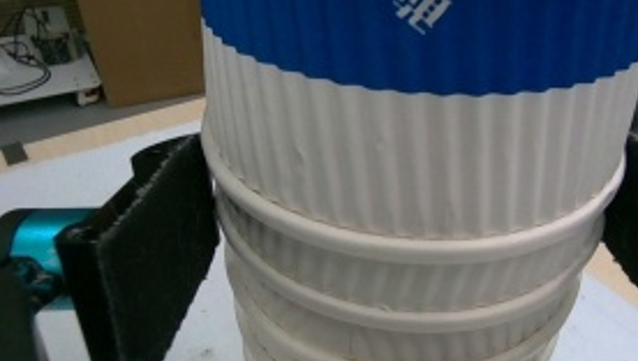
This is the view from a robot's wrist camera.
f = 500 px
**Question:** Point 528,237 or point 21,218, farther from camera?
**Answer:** point 21,218

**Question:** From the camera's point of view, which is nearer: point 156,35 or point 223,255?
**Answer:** point 223,255

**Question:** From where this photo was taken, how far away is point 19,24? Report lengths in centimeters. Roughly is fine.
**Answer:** 215

